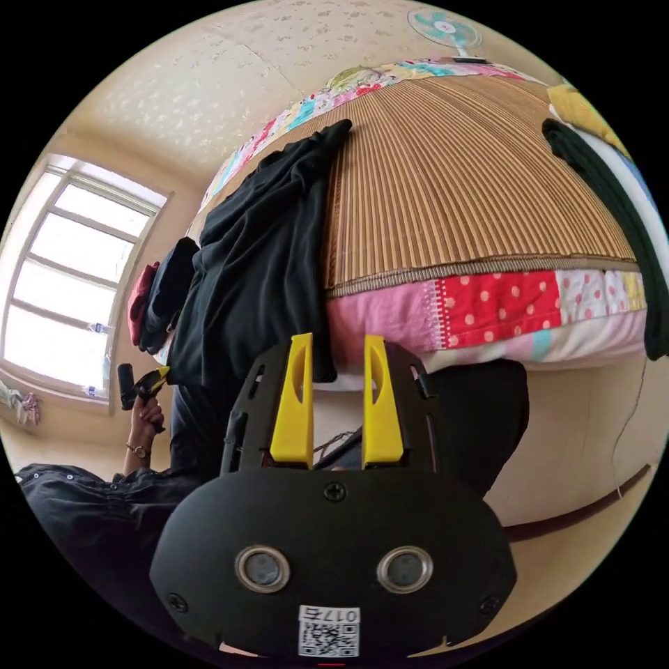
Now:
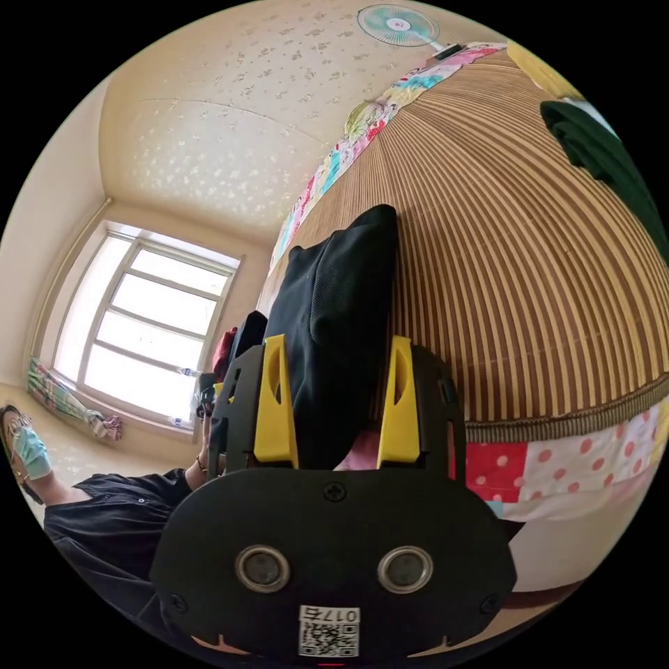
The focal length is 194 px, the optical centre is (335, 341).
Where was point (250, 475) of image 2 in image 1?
on the gripper
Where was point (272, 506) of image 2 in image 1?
on the gripper
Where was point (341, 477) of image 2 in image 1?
on the gripper
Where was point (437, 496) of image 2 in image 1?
on the gripper
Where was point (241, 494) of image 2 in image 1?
on the gripper
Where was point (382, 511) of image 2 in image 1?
on the gripper
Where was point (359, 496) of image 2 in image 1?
on the gripper
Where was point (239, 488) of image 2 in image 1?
on the gripper
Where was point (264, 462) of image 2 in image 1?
on the gripper
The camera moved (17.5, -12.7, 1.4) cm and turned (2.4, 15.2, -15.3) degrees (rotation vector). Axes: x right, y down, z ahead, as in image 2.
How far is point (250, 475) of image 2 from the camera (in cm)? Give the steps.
Match in image 1: it moves with the camera, so can't triangulate
Depth by eye ≈ 4.6 cm
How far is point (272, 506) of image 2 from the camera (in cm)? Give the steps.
Match in image 1: it moves with the camera, so can't triangulate
Depth by eye ≈ 4.0 cm
